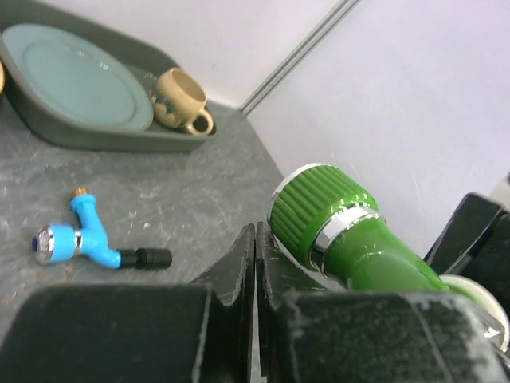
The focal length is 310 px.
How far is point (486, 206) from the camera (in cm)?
19.6
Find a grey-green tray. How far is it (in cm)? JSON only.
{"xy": [140, 57], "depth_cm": 63.9}
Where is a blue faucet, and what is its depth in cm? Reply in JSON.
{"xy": [57, 242], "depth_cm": 30.3}
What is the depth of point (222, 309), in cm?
4.2
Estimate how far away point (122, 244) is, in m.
0.394
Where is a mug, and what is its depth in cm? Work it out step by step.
Location: (178, 97)
Edges: (154, 111), (206, 96)
Span in the image = sqrt((206 - 154)^2 + (111 - 96)^2) = 54 px
Real span: about 10.5 cm
Depth = focal length * real span / span in the image = 310 * 10.5 / 54 = 60.3 cm
